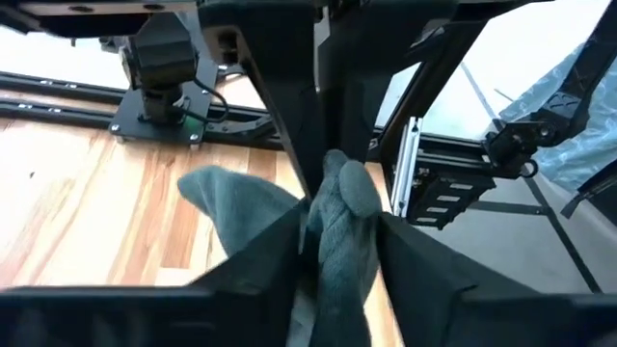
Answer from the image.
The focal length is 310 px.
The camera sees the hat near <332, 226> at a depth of 3.6 in.
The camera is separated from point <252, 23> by 3.3 in.
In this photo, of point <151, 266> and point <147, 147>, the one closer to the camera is point <151, 266>.
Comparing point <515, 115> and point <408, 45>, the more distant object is point <515, 115>.
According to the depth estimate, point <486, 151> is 24.2 in from the camera.
